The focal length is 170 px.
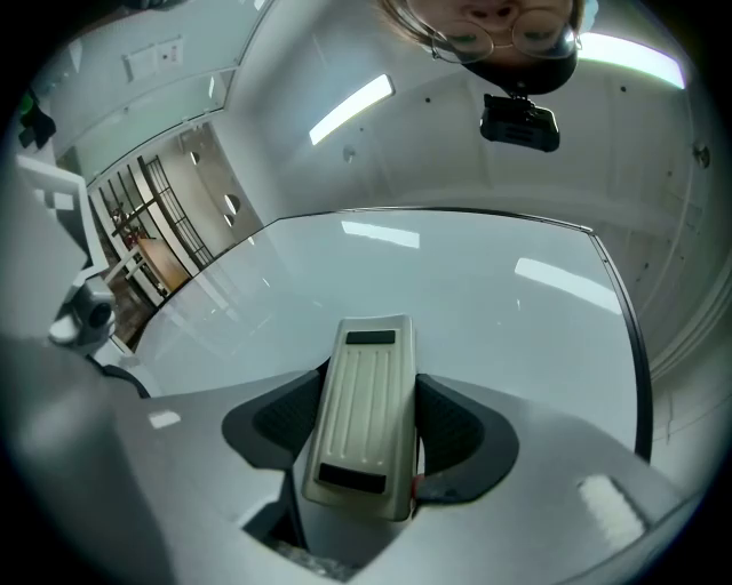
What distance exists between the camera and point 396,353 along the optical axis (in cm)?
9.3

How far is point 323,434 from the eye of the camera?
68 millimetres

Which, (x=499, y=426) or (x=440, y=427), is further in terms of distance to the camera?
(x=440, y=427)

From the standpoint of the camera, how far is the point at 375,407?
0.241 ft

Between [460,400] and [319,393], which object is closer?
[460,400]

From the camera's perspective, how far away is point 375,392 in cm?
7.9

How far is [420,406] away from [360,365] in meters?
0.038

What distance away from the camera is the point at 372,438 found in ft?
0.210

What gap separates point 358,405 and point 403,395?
0.073 feet

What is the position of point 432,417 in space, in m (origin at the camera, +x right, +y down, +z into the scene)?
(0.030, 0.059, 0.065)

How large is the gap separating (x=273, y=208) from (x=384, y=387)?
10.100 ft

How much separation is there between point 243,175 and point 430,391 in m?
3.242

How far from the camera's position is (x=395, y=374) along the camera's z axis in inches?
3.32

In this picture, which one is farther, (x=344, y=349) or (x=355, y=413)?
(x=344, y=349)

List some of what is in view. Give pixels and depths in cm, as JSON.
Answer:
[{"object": "cream-coloured eraser", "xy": [365, 390], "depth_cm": 8.0}]

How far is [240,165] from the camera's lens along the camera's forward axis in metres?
1.894

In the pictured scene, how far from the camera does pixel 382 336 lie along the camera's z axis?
0.099 meters

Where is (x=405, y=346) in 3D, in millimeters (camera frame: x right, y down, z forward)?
(22, 33, 95)
